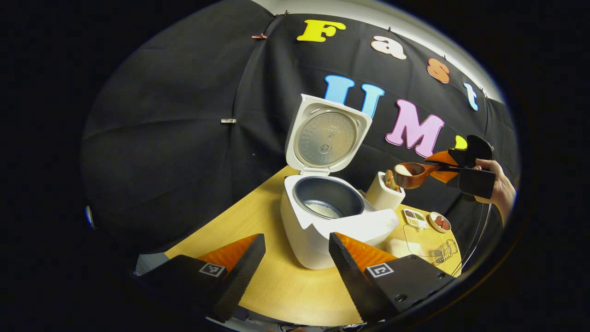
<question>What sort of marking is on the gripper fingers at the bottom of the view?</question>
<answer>Each finger has a small square black-and-white tag on it.</answer>
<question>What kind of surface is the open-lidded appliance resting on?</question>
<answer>A light wood-coloured tabletop</answer>
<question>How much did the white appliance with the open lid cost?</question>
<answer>I can't tell its price from a photo.</answer>
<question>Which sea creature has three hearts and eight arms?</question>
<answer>An octopus has three hearts and eight arms.</answer>
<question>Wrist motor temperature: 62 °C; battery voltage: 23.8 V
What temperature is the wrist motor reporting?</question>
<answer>The wrist motor is reporting 62 °C.</answer>
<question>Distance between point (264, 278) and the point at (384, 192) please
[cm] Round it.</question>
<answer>52 centimeters.</answer>
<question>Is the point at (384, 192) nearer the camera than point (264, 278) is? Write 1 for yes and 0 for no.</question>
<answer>0</answer>
